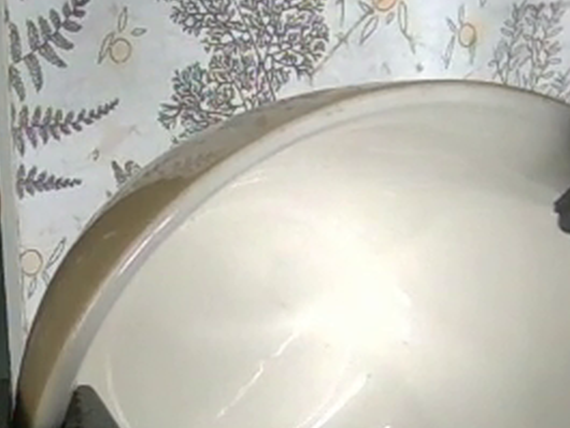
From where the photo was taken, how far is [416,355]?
19.0 centimetres

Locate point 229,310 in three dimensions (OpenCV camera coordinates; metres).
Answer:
(-0.011, 0.018, 0.175)

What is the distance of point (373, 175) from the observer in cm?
17.2

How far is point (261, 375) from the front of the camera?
7.19 inches

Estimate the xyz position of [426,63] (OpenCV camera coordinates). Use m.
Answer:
(0.048, -0.054, 0.365)

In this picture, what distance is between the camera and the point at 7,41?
0.27 m

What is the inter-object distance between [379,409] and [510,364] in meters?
0.03

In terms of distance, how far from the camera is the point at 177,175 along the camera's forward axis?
0.14 metres

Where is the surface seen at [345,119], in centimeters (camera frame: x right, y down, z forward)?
(0.8, -1.3, 13.9)

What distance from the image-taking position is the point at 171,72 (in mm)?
307

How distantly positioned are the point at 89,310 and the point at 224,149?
31mm

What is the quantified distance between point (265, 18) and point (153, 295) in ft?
0.58

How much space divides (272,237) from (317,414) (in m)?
0.04

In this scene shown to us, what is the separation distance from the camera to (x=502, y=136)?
0.520 feet

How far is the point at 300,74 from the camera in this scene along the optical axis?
33.5 centimetres

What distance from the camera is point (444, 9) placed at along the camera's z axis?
1.196 feet
